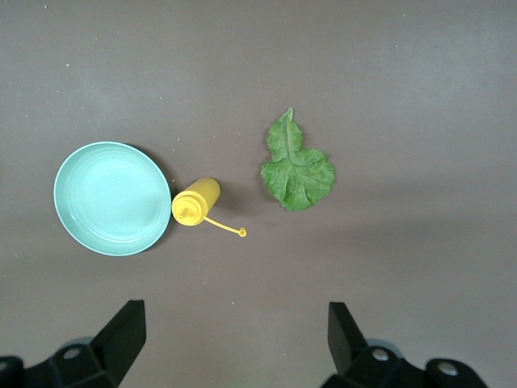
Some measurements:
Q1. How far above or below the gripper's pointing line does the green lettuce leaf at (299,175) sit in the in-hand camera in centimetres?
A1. Up by 5 cm

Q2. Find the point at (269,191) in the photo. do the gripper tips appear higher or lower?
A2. Lower

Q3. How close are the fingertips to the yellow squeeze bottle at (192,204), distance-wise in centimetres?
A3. Roughly 25 cm

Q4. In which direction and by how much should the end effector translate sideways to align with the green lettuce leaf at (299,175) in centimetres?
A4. Right by 8 cm

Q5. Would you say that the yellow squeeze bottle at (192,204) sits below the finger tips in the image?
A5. No

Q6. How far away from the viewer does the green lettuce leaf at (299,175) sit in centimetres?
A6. Roughly 53 cm

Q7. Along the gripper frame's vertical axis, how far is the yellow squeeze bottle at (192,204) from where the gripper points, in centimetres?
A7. Up by 2 cm

